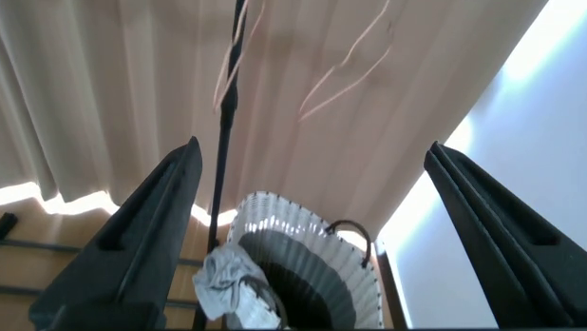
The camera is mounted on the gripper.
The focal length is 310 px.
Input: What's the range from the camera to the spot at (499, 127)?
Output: 90.2 centimetres
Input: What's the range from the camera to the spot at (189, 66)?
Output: 86.9 centimetres
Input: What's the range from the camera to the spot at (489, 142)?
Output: 91.5 centimetres
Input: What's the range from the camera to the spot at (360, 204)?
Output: 139.9 centimetres
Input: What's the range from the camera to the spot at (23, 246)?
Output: 102.9 centimetres
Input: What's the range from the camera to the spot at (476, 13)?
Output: 84.9 centimetres
